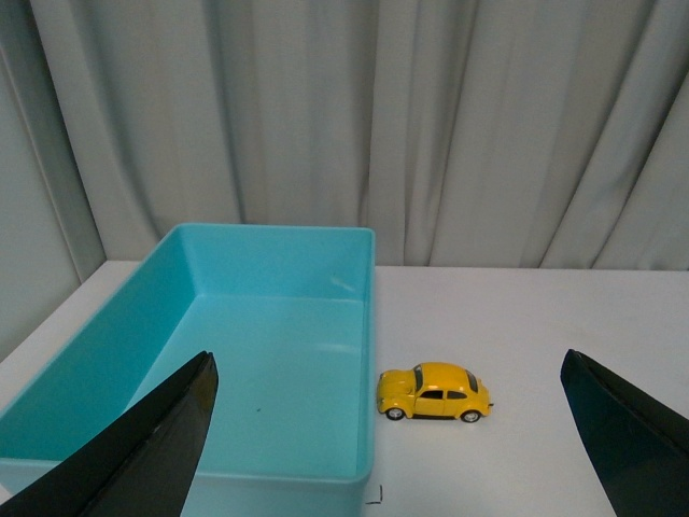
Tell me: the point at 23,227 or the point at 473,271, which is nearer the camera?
the point at 23,227
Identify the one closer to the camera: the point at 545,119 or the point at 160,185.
the point at 545,119
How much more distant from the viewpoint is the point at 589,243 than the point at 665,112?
105 mm
